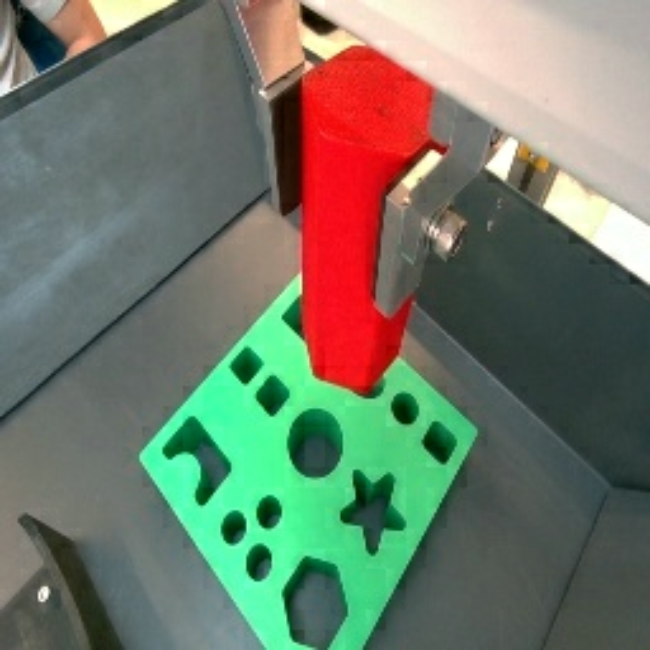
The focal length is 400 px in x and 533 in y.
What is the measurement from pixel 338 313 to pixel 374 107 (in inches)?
2.32

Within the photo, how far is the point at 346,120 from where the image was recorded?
12.3 cm

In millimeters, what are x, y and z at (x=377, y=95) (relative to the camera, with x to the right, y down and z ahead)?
(20, -57, 131)

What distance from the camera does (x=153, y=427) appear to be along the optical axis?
43.3cm

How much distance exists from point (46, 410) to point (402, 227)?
0.475 metres

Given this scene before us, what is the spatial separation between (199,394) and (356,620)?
210 millimetres

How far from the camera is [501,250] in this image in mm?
378

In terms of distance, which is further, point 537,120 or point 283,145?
point 283,145

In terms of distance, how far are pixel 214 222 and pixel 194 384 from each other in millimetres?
188

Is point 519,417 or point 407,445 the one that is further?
point 519,417

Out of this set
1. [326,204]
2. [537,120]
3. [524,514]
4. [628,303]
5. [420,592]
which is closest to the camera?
[537,120]

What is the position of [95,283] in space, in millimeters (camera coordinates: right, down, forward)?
(-271, -38, 479)

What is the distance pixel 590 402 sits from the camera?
37.8 cm

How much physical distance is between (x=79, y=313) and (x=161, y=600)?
269 millimetres

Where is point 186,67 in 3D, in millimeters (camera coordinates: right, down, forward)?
(-167, -246, 500)

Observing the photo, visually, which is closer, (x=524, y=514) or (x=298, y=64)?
(x=298, y=64)

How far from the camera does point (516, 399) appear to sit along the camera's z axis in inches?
17.38

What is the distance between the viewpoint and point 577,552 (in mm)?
374

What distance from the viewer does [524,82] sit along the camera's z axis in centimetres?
6.6

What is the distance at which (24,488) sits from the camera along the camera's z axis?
406mm

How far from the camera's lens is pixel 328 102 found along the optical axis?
0.129m

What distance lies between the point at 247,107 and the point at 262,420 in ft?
1.145

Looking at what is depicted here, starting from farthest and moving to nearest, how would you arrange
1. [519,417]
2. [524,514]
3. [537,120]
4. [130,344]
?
[130,344]
[519,417]
[524,514]
[537,120]
